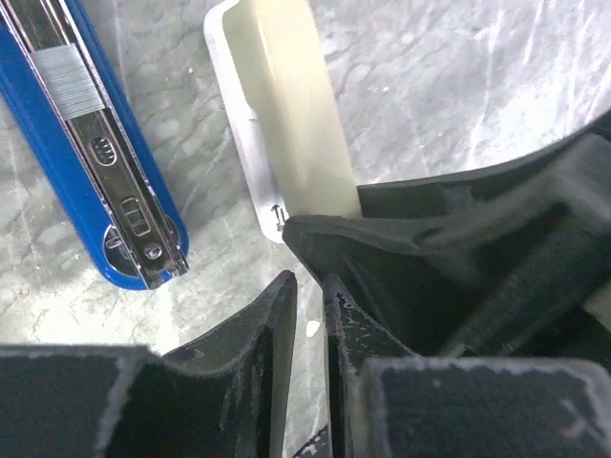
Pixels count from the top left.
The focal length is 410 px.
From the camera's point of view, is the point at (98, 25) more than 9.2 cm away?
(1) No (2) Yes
(2) Yes
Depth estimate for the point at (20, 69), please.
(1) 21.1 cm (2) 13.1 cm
(2) 13.1 cm
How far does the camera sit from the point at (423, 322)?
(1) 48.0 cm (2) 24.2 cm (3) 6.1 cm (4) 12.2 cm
(4) 12.2 cm
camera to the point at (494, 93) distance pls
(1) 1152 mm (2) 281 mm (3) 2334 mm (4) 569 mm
(2) 281 mm
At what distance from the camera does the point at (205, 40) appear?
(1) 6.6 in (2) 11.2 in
(1) 6.6 in
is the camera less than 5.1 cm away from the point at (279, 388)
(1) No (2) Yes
(1) No
